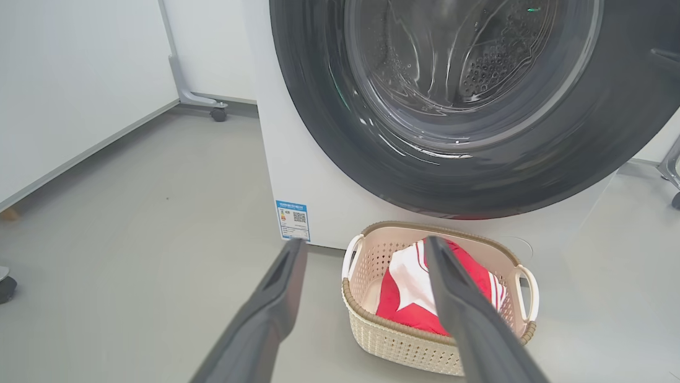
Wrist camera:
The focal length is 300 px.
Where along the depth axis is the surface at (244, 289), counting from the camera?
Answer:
Around 0.542 m.
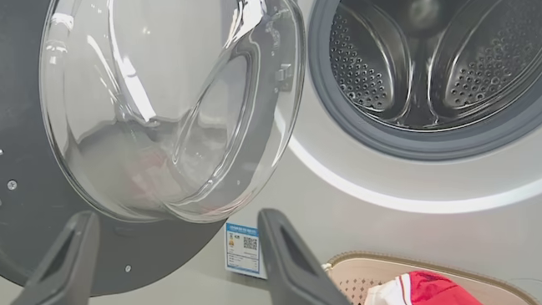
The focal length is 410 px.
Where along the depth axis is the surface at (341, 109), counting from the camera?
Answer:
Around 0.650 m.
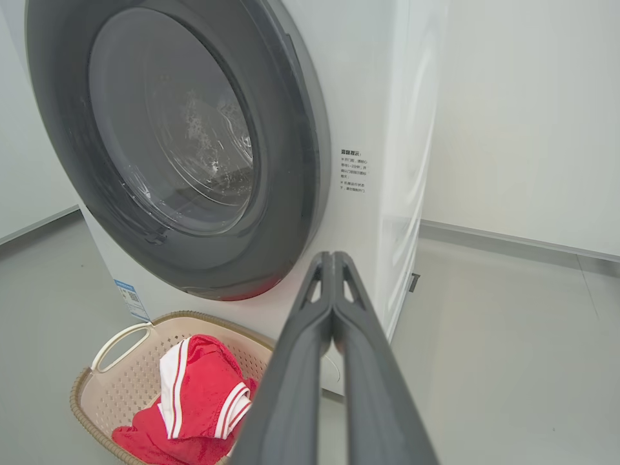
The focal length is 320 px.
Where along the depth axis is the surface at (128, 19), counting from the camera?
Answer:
Around 0.368 m.
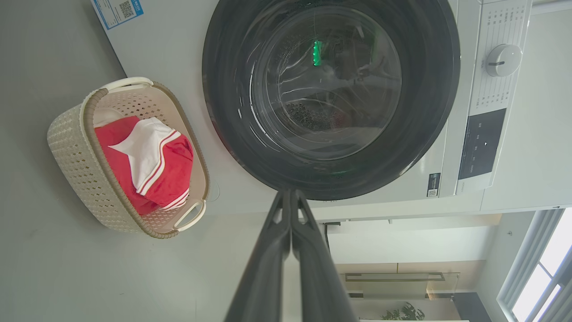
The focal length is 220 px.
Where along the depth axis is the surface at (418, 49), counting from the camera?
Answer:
Around 0.357 m.
